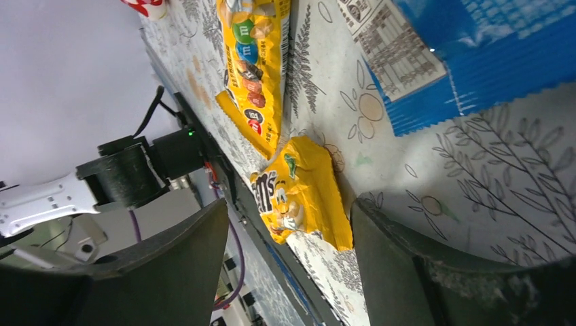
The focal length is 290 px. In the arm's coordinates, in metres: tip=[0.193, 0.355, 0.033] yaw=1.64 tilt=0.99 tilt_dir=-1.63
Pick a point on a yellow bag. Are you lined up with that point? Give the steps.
Yellow bag: at (295, 188)
Where the gripper would land if it went straight down: (305, 193)
Error right in the picture ≈ -0.007 m
Error up in the picture ≈ -0.001 m
Picture right, in the arm's axes = (cos(yaw), sin(yaw)) = (cos(1.64), sin(1.64)) = (-0.069, 0.998)
Picture up, in the arm's axes = (-sin(yaw), cos(yaw)) = (-0.998, -0.069)
Move = error right * picture right + error up * picture up = -0.007 * (-0.069, 0.998) + (-0.001) * (-0.998, -0.069) = (0.001, -0.007) m
Goal = tip + move = (0.193, 0.355) + (0.001, -0.007) = (0.194, 0.348) m
Length of the move = sqrt(0.001^2 + (-0.007)^2) = 0.007 m
Lined up (within 0.02 m)? 0.007 < 0.02, so yes
